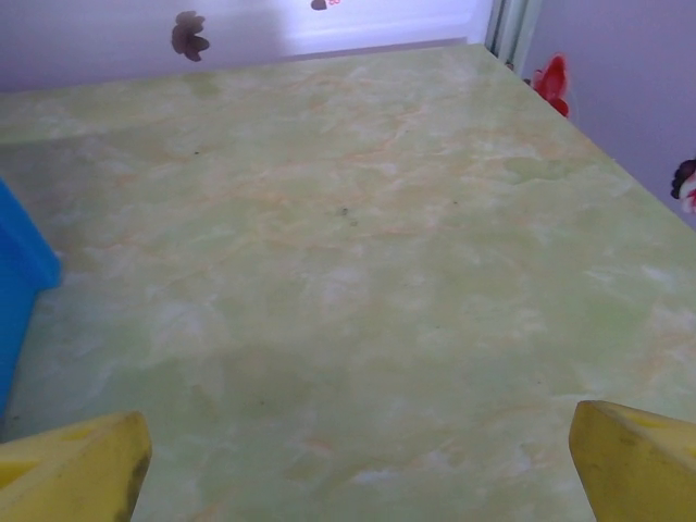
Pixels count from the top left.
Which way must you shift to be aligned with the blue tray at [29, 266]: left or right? left
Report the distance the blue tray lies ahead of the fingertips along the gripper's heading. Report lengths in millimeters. 106 millimeters
